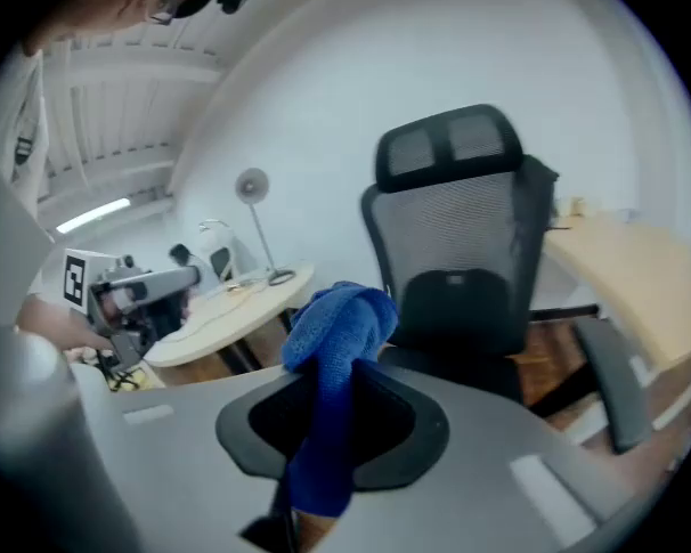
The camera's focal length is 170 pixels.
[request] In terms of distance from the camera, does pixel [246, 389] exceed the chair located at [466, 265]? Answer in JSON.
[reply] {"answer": false}
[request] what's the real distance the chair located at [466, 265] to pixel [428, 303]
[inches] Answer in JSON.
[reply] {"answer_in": 5.4}
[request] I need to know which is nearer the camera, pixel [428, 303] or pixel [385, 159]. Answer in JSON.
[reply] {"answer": "pixel [385, 159]"}
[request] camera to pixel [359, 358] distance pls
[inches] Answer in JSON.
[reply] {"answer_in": 3.8}
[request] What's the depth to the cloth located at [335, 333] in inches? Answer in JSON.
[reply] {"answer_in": 3.7}
